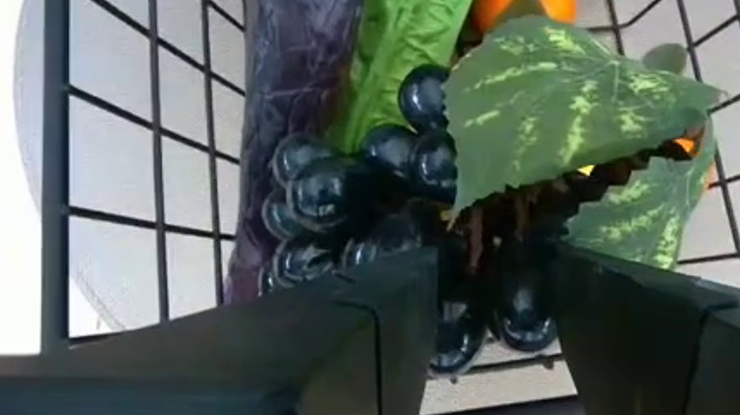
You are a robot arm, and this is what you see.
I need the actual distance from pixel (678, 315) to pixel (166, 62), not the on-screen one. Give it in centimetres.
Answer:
28.2 centimetres
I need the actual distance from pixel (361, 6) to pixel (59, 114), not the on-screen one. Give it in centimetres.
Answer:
8.8 centimetres
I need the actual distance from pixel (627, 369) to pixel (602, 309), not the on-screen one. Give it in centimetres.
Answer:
1.0 centimetres
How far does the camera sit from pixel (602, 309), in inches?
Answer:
3.4 inches
